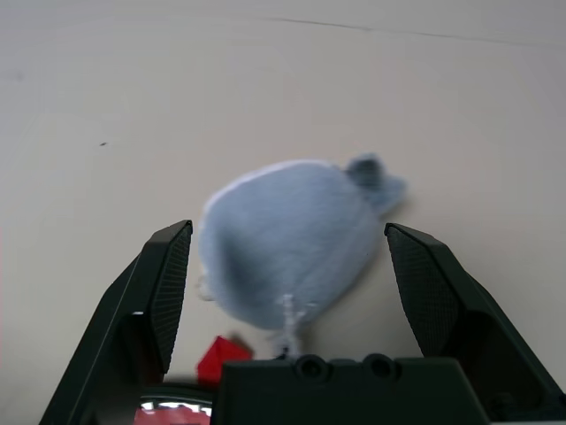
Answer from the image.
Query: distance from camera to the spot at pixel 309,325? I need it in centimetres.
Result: It's roughly 19.2 centimetres from the lens.
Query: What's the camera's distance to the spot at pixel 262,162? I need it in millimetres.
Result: Approximately 235 millimetres.
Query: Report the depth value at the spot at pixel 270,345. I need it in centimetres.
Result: Close to 18.6 centimetres.
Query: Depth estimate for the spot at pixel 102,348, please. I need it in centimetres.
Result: 7.0 centimetres.
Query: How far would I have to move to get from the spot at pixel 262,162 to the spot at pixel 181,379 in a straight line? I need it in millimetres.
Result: Best guess: 139 millimetres.
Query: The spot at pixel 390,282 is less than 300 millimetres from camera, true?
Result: yes
